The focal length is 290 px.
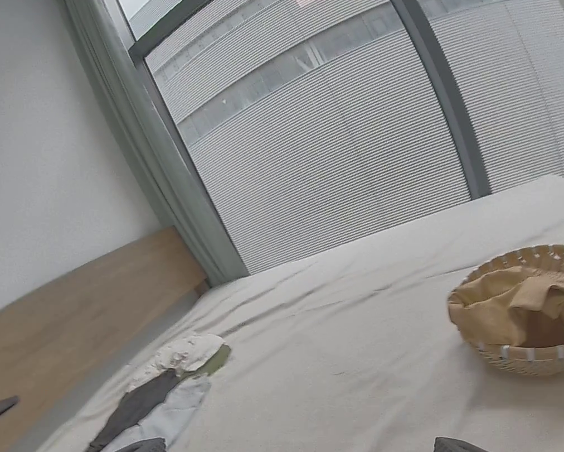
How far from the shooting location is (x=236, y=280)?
1665mm

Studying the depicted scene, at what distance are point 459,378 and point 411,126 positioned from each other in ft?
4.20

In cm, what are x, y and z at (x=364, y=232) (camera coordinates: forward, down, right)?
(147.6, 2.4, 42.7)

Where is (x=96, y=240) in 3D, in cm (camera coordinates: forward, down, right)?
(132.5, 3.5, -93.1)

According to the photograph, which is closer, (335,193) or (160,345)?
(160,345)

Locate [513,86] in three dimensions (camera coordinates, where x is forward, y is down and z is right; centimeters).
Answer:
(105.0, -68.7, 100.3)

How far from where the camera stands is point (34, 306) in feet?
2.90

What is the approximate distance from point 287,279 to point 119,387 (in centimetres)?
79.7

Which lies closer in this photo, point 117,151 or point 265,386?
point 265,386

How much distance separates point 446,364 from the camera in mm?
371

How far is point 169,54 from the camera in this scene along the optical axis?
5.456 feet

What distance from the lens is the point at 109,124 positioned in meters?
1.68

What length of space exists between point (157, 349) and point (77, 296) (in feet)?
1.36

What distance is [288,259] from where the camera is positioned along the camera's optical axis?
1647 mm

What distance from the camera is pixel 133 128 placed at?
1.60m

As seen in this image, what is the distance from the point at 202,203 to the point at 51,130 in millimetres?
931

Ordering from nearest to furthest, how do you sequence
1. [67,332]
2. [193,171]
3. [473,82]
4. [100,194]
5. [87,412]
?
[87,412], [67,332], [473,82], [100,194], [193,171]

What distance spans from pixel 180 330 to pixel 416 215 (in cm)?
126.4

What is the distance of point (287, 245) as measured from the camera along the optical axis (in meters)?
1.64

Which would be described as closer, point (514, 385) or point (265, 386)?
point (514, 385)

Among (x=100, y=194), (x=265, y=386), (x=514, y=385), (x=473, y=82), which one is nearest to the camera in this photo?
(x=514, y=385)

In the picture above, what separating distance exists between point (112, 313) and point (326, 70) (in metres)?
1.52

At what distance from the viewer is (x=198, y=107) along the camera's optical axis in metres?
1.67
